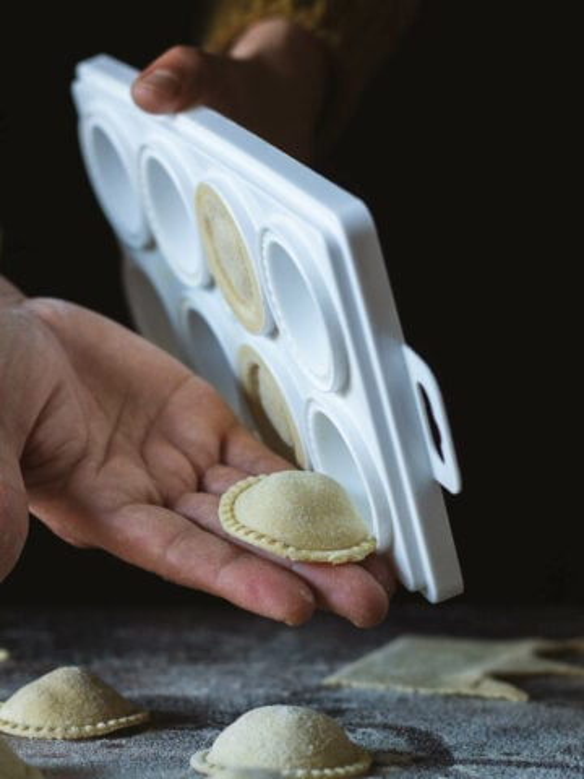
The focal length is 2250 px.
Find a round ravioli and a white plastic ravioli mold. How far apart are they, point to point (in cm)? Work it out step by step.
Round ravioli: pixel (297, 516), depth ~ 81.5 cm
White plastic ravioli mold: pixel (278, 309), depth ~ 83.9 cm
Gap in the image plane ~ 7.6 cm
Depth gap = 83.9 - 81.5 = 2.4 cm
Distance = sqrt(gap in the image plane**2 + depth gap**2) = sqrt(7.6**2 + 2.4**2) = 8.0 cm
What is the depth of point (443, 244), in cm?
116.3
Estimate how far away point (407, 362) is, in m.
0.77
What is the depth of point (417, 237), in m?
1.16
